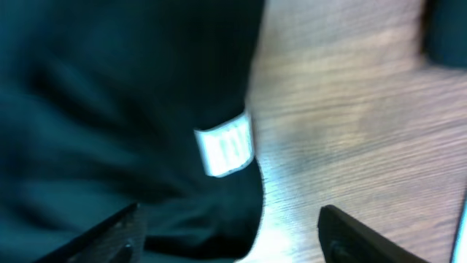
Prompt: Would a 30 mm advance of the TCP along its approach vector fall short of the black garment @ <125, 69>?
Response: Yes

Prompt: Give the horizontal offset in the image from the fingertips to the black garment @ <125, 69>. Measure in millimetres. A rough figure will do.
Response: left by 60

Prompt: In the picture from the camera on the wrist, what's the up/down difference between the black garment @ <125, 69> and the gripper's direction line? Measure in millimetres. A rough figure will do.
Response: up by 47

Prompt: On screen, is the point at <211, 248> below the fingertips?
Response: Yes

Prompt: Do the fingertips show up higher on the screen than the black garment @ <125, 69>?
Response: No

